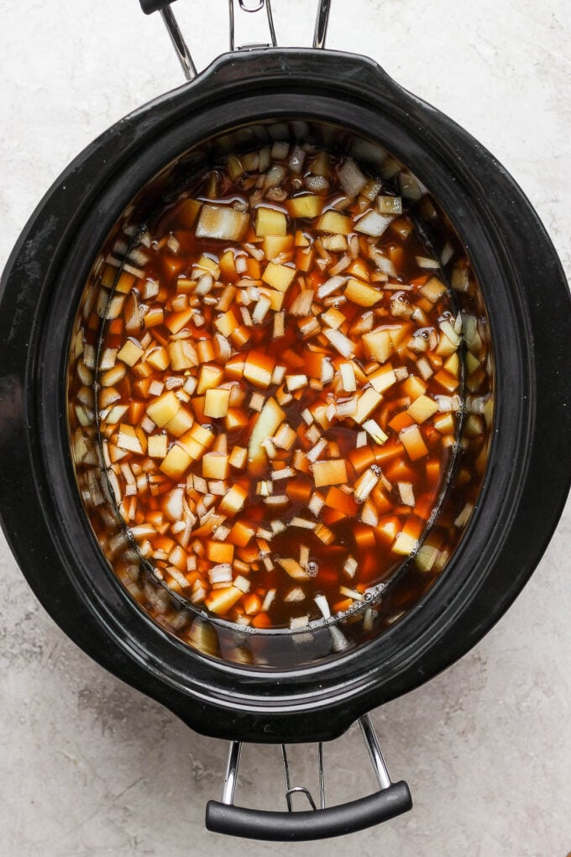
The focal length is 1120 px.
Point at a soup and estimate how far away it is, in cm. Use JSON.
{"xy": [280, 385], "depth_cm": 63.4}
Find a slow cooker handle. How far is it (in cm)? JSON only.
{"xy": [312, 817], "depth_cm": 57.4}
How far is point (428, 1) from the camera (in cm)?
68.4
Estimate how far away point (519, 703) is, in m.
0.697
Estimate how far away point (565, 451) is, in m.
0.574
